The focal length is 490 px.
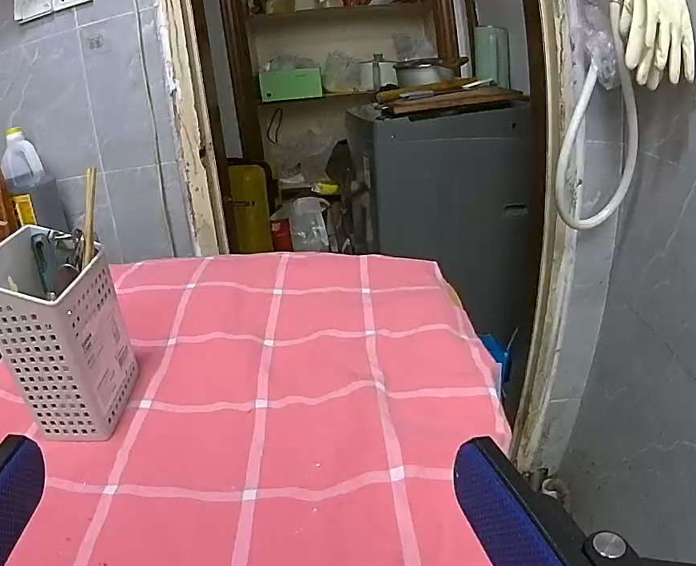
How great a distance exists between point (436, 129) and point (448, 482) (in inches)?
40.65

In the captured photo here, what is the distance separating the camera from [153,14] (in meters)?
0.730

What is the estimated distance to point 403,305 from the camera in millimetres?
554

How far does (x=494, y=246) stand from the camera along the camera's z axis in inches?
52.72

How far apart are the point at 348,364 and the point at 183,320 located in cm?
19.7

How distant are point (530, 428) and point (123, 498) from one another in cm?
107.7

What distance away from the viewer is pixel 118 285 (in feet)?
1.910

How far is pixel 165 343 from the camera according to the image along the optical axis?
1.607 feet

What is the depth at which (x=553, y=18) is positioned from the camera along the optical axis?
2.538ft

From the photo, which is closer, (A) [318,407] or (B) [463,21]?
(A) [318,407]

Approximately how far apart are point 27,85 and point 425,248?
104.0cm

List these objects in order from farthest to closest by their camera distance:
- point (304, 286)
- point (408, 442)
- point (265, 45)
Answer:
point (265, 45)
point (304, 286)
point (408, 442)

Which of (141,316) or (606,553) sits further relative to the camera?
(141,316)

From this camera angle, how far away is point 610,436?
0.926 meters

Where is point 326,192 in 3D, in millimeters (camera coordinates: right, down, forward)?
(-87, -391, 2103)

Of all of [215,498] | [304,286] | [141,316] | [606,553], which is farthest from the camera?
[304,286]

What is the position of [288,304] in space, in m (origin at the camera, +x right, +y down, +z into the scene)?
(-0.068, 0.026, 0.566)

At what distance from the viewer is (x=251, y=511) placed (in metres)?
0.302

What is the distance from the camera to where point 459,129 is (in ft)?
3.933

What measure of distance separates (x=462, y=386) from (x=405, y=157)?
0.888 metres

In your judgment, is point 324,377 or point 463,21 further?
point 463,21

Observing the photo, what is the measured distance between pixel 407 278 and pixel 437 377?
21.4 centimetres

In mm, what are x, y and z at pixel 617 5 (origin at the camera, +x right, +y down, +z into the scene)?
(445, -424, 595)
